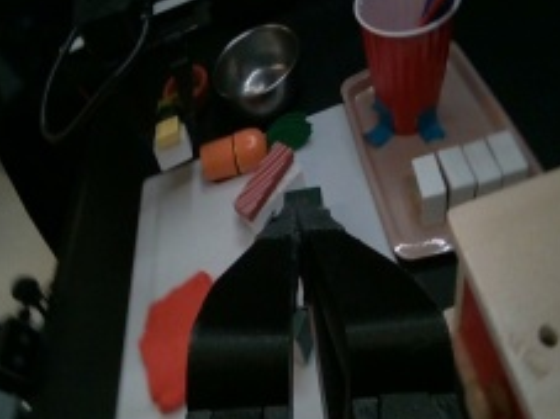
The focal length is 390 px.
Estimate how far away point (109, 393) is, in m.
0.352
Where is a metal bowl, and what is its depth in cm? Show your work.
Location: (262, 62)
Endpoints: (242, 108), (267, 26)
Size in the image = √((267 − 242)² + (108 − 26)²) = 86 px
Real size ≈ 11.5 cm
Distance from the camera = focal length × real size ÷ size in the image = 390 × 11.5 ÷ 86 = 52.2 cm
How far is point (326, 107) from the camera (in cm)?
48.1
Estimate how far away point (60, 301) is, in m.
0.432
